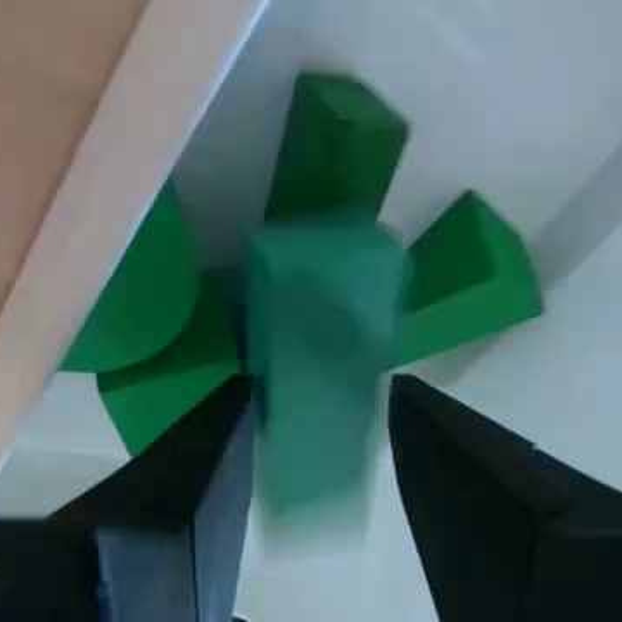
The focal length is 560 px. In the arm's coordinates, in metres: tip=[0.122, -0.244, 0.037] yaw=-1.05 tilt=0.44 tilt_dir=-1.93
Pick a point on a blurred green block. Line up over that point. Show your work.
Blurred green block: at (315, 363)
Where the gripper would land: (318, 401)
Error right in the image ≈ -0.002 m
Error up in the image ≈ 0.013 m
Image right, in the arm's axes = (cos(yaw), sin(yaw)) = (cos(-1.05), sin(-1.05)) = (0.498, -0.867)
Image up, in the arm's axes = (-sin(yaw), cos(yaw)) = (0.867, 0.498)
Move = error right × image right + error up × image up = -0.002 × (0.498, -0.867) + 0.013 × (0.867, 0.498) = (0.010, 0.008) m
Goal = tip + move = (0.122, -0.244) + (0.010, 0.008) = (0.132, -0.236) m
Length of the move = √(0.010² + 0.008²) = 0.013 m
Lined up already (within 0.02 m)? 0.013 < 0.02, so yes
